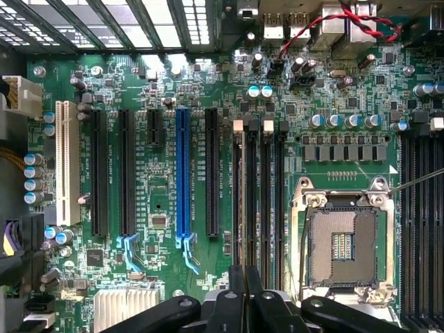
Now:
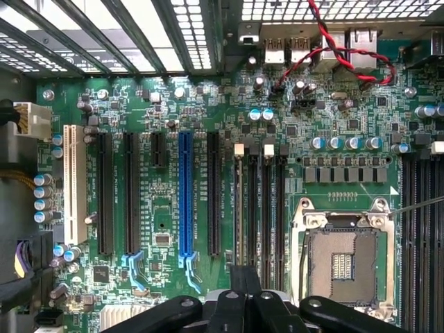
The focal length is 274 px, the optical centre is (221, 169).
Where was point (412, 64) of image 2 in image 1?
[410, 41]
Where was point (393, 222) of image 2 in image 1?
[392, 200]
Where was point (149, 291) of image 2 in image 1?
[145, 275]
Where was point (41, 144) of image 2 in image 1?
[31, 123]
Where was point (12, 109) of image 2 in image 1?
[1, 80]
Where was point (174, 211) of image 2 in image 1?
[171, 192]
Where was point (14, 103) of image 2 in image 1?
[3, 77]
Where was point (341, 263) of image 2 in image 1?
[341, 243]
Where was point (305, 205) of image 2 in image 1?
[305, 184]
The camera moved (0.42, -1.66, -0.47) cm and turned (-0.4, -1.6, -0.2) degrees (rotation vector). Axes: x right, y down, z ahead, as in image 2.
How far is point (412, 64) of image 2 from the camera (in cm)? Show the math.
In image 1: (410, 41)
Lens distortion: small
Without the rotation = (410, 41) rotated by (0.4, 1.6, 0.2) degrees = (423, 37)
Parallax in y = 37 - 64 = -27 px
Pixels from centre = 37 - 169 = -132 px
Depth = (focal length · move down - pixels from centre · move ahead) / parallax = (274 · (-1.66) - (-132) · (-0.47)) / (-27) = (-454.84 - 62.04) / (-27) = -516.88 / (-27) = 19.1 cm
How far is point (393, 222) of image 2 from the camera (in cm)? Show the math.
In image 1: (392, 200)
Lens distortion: small
Without the rotation = (392, 200) rotated by (0.4, 1.6, 0.2) degrees = (403, 199)
Parallax in y = 199 - 222 = -23 px
Pixels from centre = 199 - 169 = 30 px
Depth = (focal length · move down - pixels from centre · move ahead) / parallax = (274 · (-1.66) - 30 · (-0.47)) / (-23) = (-454.84 - (-14.1)) / (-23) = -440.74 / (-23) = 19.2 cm
